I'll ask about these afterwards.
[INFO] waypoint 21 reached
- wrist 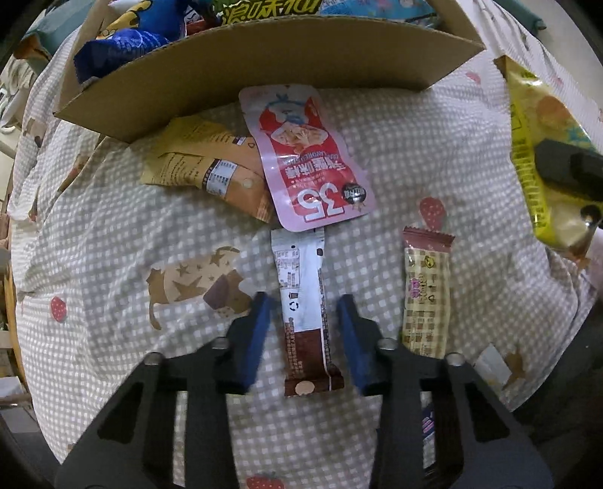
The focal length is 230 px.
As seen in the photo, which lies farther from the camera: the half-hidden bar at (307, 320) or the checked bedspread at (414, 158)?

The checked bedspread

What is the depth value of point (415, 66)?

117 mm

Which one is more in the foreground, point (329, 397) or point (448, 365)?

Point (448, 365)

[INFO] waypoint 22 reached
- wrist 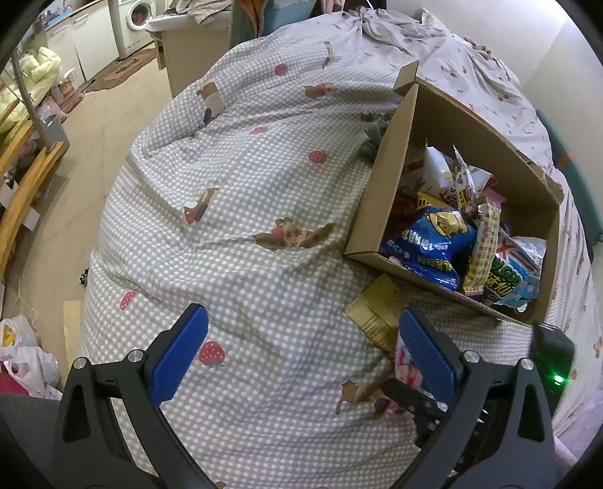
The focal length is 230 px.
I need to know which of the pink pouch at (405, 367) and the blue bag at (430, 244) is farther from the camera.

The pink pouch

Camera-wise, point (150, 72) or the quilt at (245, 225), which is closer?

The quilt at (245, 225)

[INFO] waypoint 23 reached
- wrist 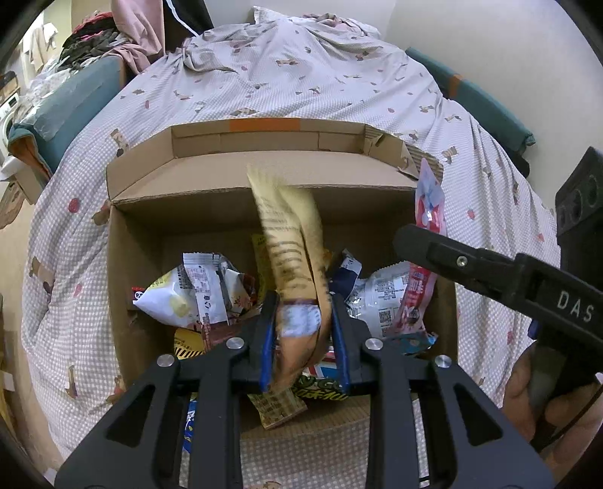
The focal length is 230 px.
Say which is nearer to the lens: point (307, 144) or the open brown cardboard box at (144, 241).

The open brown cardboard box at (144, 241)

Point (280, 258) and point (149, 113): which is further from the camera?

Point (149, 113)

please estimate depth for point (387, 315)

176 mm

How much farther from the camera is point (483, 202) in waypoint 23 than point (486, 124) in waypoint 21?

230 mm

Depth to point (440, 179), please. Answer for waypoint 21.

135 mm

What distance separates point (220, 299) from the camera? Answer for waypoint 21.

116 mm

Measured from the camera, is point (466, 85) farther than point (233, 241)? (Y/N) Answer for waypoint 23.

Y

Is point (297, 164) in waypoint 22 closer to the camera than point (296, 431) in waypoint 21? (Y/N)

N

